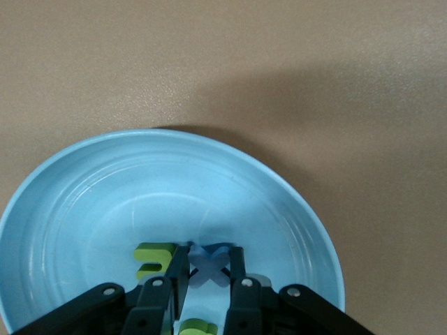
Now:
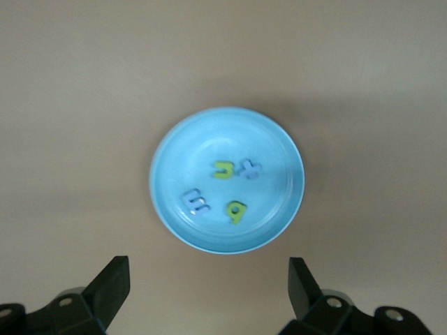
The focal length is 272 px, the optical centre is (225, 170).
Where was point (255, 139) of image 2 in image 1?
[218, 194]
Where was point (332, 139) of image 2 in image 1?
[406, 179]
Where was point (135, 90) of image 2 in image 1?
out of view
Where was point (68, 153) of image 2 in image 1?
out of view
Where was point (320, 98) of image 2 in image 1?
[367, 81]
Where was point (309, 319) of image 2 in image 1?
on the gripper
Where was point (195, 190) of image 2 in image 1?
hidden
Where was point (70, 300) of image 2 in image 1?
on the gripper
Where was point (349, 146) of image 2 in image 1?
out of view
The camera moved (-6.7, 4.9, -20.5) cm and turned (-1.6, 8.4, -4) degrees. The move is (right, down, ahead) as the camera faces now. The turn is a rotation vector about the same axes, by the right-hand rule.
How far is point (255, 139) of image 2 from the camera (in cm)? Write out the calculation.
In image 1: (218, 194)
Lens distortion: small
With the camera's turn undone = (218, 194) rotated by (1.6, -8.4, 4) degrees = (176, 185)
Parallax in x = 176 - 255 = -79 px
Pixels from centre = 176 - 225 = -49 px
Depth = (focal length * move right - pixels from centre * move ahead) / parallax = (272 * (-6.7) - (-49) * (-20.5)) / (-79) = (-1822.4 - 1004.5) / (-79) = -2826.9 / (-79) = 35.8 cm
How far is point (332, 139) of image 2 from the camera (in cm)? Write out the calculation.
In image 1: (406, 179)
Lens distortion: small
With the camera's turn undone = (406, 179) rotated by (1.6, -8.4, 4) degrees = (352, 181)
Parallax in y = 181 - 139 = 42 px
Pixels from centre = 181 - 170 = 11 px
Depth = (focal length * move down - pixels from centre * move ahead) / parallax = (272 * 4.9 - 11 * (-20.5)) / 42 = (1332.8 - (-225.5)) / 42 = 1558.3 / 42 = 37.1 cm
